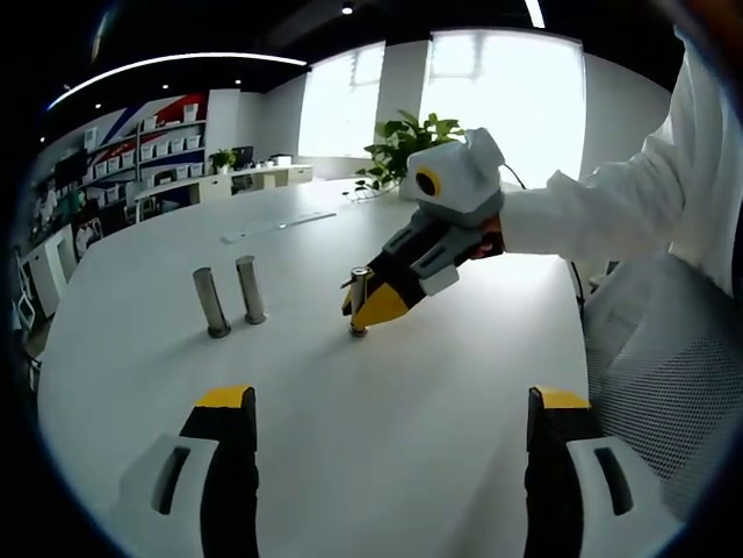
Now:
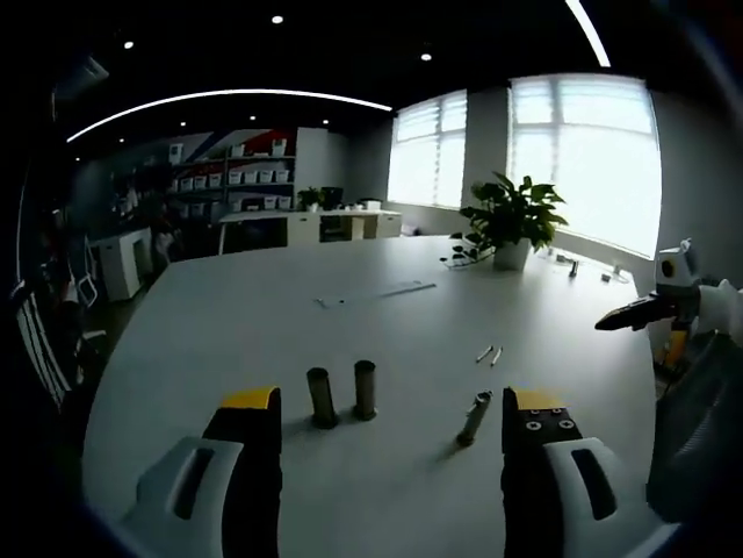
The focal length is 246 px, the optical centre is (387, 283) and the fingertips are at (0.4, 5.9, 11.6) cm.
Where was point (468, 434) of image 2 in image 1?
[359, 326]
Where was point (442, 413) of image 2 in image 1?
[333, 312]
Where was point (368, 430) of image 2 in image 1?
[259, 332]
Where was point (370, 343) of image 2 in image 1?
[268, 266]
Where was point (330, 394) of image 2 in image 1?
[218, 300]
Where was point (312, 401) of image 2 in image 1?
[204, 313]
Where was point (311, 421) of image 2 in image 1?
[207, 333]
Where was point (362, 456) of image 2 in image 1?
[253, 355]
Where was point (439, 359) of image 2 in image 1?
[332, 268]
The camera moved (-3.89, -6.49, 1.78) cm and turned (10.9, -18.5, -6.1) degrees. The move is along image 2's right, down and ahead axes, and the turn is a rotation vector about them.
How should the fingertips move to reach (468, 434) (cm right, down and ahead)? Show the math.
Match in image 1: (359, 326)
Lens distortion: too large to triangulate
Depth by eye ≈ 18.8 cm
Right of the camera ≈ 7.5 cm
Down from the camera ≈ 13.9 cm
From the fingertips = (right, down, depth) − fingertips = (7.5, 13.9, 18.8) − (0.4, 5.9, 11.6) = (7.1, 8.0, 7.2) cm
Would closing now pinch that exact spot? no
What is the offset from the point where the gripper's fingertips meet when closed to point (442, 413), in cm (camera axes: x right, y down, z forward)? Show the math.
Match in image 1: (333, 312)
Lens distortion: too large to triangulate
Depth by eye ≈ 23.4 cm
Right of the camera ≈ 6.0 cm
Down from the camera ≈ 14.0 cm
From the fingertips = (right, down, depth) − fingertips = (6.0, 14.0, 23.4) − (0.4, 5.9, 11.6) = (5.6, 8.1, 11.8) cm
Would closing now pinch that exact spot? no
